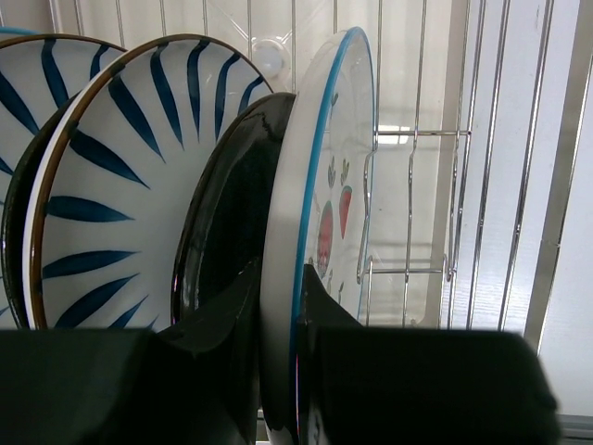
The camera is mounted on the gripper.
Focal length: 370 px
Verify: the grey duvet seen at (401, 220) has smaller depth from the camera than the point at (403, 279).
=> Not in the image.
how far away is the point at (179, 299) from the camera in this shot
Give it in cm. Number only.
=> 12.9
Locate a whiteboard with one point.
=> No whiteboard visible.
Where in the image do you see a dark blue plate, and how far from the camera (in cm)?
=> (232, 213), 13.6 centimeters
